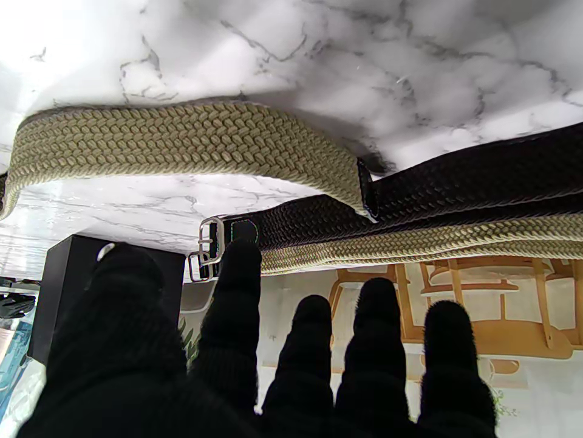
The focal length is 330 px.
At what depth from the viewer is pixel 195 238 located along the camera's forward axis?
1.258ft

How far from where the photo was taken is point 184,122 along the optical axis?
14.3cm

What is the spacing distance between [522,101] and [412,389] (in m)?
0.57

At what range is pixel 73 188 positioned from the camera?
0.812 feet

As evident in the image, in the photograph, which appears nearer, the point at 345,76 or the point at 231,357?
the point at 231,357

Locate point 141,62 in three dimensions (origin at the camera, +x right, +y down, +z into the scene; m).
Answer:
(-0.056, -0.058, 0.126)

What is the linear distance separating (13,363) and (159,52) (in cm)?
300.6

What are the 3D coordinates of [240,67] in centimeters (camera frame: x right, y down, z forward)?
(-1.9, -5.7, 12.8)

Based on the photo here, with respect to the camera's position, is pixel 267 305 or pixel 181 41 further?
pixel 267 305

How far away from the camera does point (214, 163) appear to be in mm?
142

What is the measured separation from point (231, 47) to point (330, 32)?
1.37 inches

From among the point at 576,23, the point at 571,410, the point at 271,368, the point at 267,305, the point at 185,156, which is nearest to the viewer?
the point at 576,23

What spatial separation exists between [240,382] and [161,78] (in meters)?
0.12

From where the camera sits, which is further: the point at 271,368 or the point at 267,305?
the point at 267,305

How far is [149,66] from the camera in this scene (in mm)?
127

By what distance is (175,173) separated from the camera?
0.475 ft

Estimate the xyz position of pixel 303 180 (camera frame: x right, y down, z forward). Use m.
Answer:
(0.005, -0.017, 0.152)

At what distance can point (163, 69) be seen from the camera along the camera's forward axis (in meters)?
0.13

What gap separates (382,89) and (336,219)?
0.11 metres

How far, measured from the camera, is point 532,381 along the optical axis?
19.82 inches

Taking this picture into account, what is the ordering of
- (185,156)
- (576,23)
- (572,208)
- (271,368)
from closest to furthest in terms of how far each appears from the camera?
(576,23), (185,156), (572,208), (271,368)

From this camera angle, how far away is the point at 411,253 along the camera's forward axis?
273mm

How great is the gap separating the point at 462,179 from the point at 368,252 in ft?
0.43
